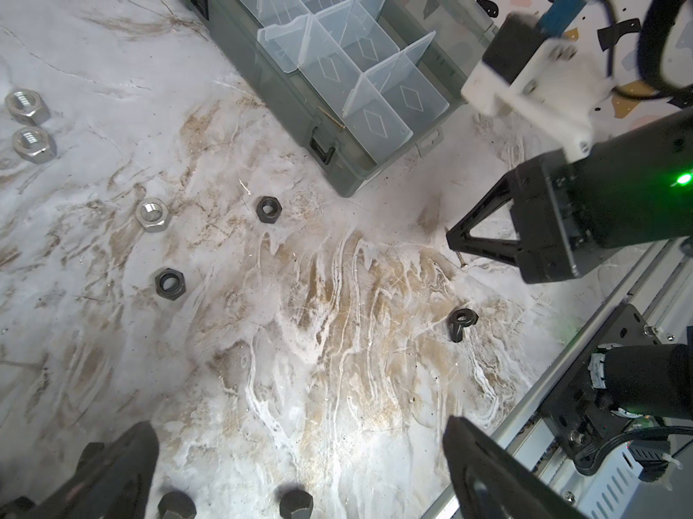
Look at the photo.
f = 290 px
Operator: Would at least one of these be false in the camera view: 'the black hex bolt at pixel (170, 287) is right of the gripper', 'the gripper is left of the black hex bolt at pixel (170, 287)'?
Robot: yes
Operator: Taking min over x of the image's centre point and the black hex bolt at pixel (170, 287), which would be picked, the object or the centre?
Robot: the object
